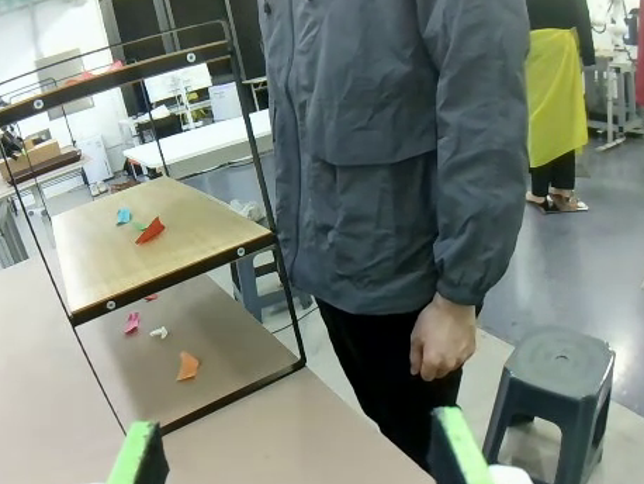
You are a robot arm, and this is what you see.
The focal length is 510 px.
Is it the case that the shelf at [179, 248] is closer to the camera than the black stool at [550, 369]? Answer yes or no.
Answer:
yes
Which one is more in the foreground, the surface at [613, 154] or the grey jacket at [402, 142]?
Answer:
grey jacket at [402, 142]
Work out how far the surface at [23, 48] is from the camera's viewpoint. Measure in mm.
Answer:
4874
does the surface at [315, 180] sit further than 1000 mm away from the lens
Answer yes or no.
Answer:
no
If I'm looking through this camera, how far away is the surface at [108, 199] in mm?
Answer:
733
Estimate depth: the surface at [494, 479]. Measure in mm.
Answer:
102
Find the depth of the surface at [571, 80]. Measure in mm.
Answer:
2445
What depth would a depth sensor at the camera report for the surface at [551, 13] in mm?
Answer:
2314
